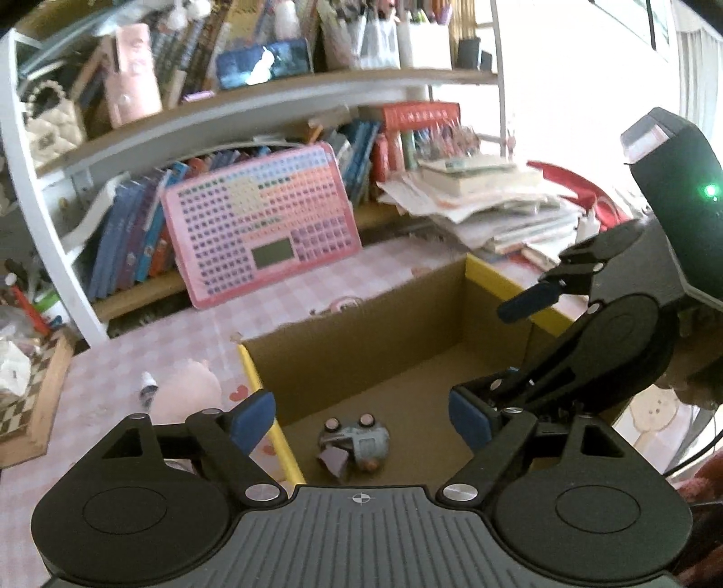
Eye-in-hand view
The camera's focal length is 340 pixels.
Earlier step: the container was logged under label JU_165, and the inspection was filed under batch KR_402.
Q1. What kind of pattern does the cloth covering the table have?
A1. The cloth covering the table has a checked pattern.

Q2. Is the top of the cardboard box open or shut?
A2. The top of the cardboard box is open.

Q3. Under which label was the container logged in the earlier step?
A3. The container was logged under label JU_165.

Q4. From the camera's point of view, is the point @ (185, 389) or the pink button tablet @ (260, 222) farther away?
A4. pink button tablet

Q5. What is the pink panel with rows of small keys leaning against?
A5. The pink panel is leaning against the shelf of books behind it.

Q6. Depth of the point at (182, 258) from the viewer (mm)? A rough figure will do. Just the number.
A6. 500

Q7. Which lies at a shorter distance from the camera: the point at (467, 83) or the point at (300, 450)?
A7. point at (300, 450)

